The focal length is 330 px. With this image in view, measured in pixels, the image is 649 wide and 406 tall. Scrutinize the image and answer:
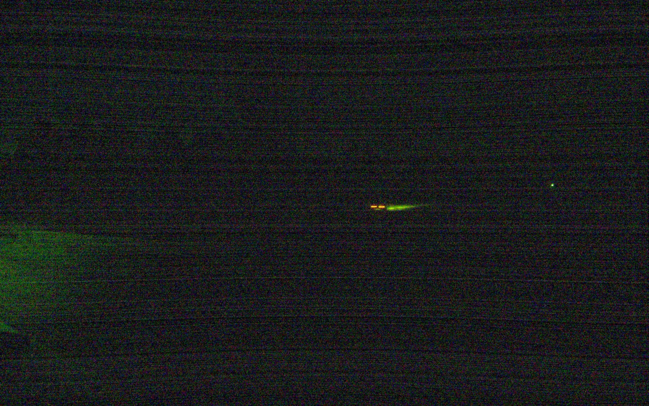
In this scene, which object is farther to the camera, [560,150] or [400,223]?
[400,223]

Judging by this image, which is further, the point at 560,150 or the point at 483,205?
the point at 483,205

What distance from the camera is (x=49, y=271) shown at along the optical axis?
8.47 metres

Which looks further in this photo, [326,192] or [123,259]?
[326,192]

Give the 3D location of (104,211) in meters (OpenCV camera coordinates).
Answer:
(-14.78, 0.13, 22.27)

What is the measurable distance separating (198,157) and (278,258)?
40.0 meters

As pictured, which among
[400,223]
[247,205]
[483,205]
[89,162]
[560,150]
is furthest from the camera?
[483,205]

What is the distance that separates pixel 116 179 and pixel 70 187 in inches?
210

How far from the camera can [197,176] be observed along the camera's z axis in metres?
20.5

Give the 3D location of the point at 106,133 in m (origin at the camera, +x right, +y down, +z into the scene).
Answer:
(-43.06, -14.38, 65.58)

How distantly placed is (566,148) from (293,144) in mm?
43487

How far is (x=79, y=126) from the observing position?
5811 cm

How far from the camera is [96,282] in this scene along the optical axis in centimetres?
714

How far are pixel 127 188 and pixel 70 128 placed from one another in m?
47.6

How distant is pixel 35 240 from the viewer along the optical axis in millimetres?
13606

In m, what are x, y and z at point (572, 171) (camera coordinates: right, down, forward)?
(3.71, -0.54, 4.98)

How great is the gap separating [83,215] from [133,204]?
5.44 meters

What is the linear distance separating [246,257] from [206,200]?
45.7 ft

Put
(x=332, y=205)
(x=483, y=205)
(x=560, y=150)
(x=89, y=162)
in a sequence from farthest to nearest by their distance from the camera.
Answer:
1. (x=483, y=205)
2. (x=332, y=205)
3. (x=89, y=162)
4. (x=560, y=150)

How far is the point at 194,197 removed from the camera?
20000mm

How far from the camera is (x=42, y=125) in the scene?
53005 millimetres

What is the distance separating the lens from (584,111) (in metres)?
4.87

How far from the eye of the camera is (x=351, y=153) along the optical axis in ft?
250
